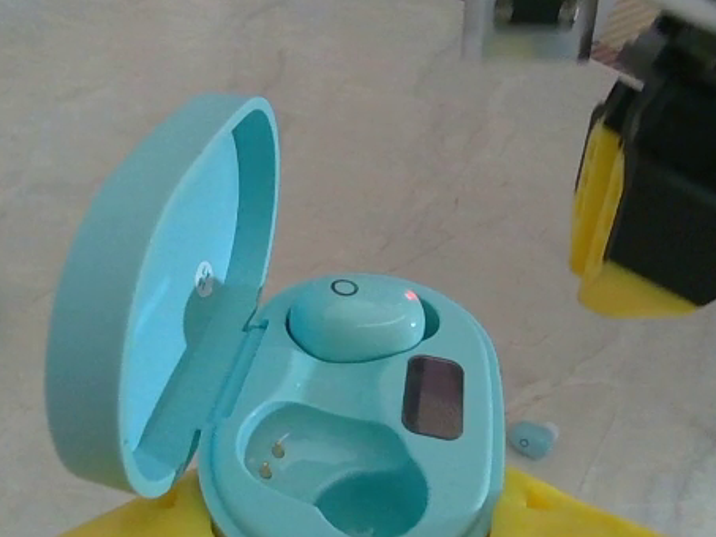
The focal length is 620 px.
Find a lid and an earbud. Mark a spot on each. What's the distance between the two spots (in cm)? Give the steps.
Lid: at (162, 281), depth ≈ 8.3 cm
Earbud: at (354, 318), depth ≈ 9.2 cm
Gap across the image ≈ 2.6 cm
Depth gap = 9.2 - 8.3 = 0.9 cm
Distance = √(gap across the image² + depth gap²) = √(2.6² + 0.9²) = 2.8 cm
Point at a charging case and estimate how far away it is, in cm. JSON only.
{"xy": [351, 476], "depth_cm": 8.0}
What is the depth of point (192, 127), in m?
0.07
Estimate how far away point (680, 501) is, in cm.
31.7
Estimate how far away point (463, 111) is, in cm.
52.9
